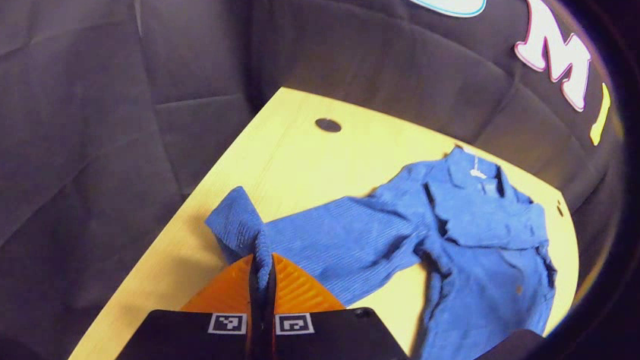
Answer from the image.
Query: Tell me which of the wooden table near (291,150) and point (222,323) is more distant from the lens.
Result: The wooden table near (291,150).
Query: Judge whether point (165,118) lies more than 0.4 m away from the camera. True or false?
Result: True.
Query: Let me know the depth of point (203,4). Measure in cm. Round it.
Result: 37 cm.
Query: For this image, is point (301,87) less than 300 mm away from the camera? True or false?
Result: False.
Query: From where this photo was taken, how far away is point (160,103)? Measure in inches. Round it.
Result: 20 in.
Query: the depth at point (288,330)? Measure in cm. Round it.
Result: 7 cm.
